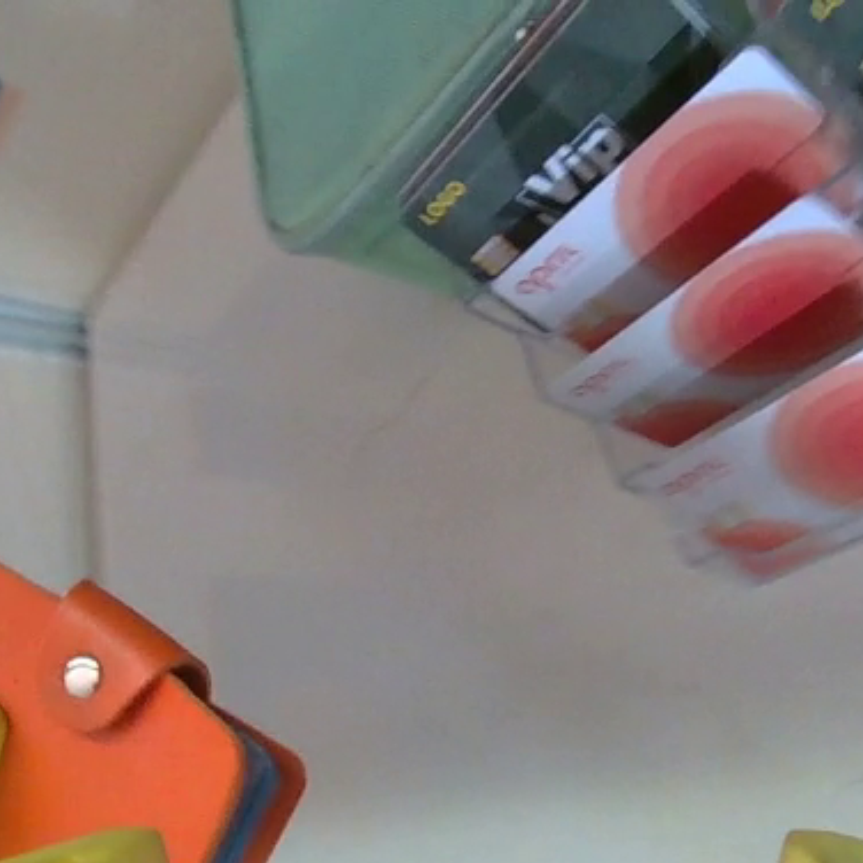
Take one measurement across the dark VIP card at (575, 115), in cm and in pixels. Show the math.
Physical size ≈ 3.3 cm
Edge pixels: (521, 58), (619, 161)
Size in pixels = √((619 - 521)² + (161 - 58)²) = 142 px
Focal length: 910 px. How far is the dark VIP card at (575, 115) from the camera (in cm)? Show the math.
Distance = focal length × physical size / size in pixels = 910 × 3.3 / 142 = 21.1 cm
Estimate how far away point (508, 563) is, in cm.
37.0
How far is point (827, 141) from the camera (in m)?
0.20
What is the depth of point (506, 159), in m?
0.22
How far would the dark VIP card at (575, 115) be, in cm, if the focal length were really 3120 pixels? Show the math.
Distance = focal length × physical size / size in pixels = 3120 × 3.3 / 142 = 72.5 cm
